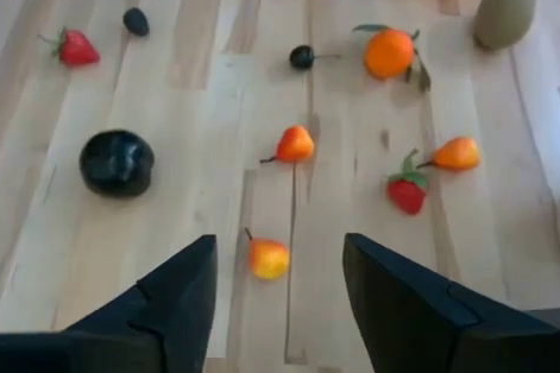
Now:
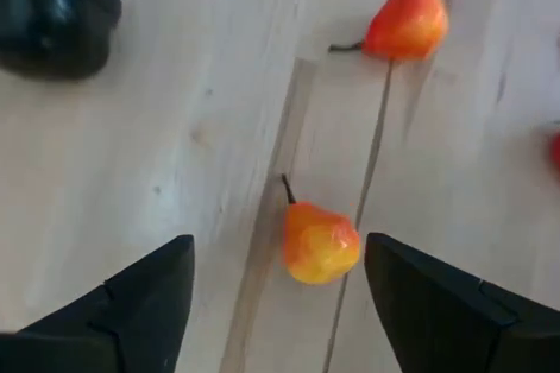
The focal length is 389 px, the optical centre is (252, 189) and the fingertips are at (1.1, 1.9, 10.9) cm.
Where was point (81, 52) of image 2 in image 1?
[139, 181]
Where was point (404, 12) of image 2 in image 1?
[291, 139]
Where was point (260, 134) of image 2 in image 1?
[231, 209]
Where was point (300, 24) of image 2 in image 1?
[243, 153]
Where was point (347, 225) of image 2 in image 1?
[283, 247]
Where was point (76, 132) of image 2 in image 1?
[136, 222]
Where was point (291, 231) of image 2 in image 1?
[254, 254]
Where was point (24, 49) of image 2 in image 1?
[113, 183]
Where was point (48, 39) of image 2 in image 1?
[125, 177]
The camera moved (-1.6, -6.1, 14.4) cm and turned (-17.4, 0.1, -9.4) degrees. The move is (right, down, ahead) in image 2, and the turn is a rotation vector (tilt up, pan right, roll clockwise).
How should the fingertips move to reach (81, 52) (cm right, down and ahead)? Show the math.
Same point in image 1: (139, 181)
Lens distortion: small
Corrected for the turn = (139, 181) rotated by (17.4, -0.1, 9.4) degrees = (144, 39)
Parallax in x = 144 - 81 = 63 px
Pixels from centre = 144 - 252 = -108 px
Depth = (focal length * move right - pixels from centre * move ahead) / parallax = (389 * (-1.6) - (-108) * 14.4) / 63 = (-622.4 - (-1555.2)) / 63 = 932.8 / 63 = 14.8 cm
Right of the camera = (x - centre x) * depth / focal length = (81 - 252) * 14.8 / 389 = -6.5 cm
Down from the camera = (y - centre y) * depth / focal length = (52 - 189) * 14.8 / 389 = -5.2 cm
From the fingertips = (right, down, depth) - fingertips = (-6.5, -5.2, 14.8) - (1.1, 1.9, 10.9) = (-7.6, -7.1, 3.9) cm
Between the fingers? no
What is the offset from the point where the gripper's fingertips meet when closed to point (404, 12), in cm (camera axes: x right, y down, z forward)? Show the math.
Same point in image 1: (291, 139)
Lens distortion: small
Corrected for the turn = (291, 139) rotated by (17.4, -0.1, 9.4) degrees = (312, 18)
Parallax in x = 312 - 404 = -92 px
Pixels from centre = 312 - 252 = 60 px
Depth = (focal length * move right - pixels from centre * move ahead) / parallax = (389 * (-1.6) - 60 * 14.4) / (-92) = (-622.4 - 864) / (-92) = -1486.4 / (-92) = 16.2 cm
Right of the camera = (x - centre x) * depth / focal length = (404 - 252) * 16.2 / 389 = 6.3 cm
Down from the camera = (y - centre y) * depth / focal length = (12 - 189) * 16.2 / 389 = -7.4 cm
From the fingertips = (right, down, depth) - fingertips = (6.3, -7.4, 16.2) - (1.1, 1.9, 10.9) = (5.2, -9.3, 5.3) cm
Between the fingers? no
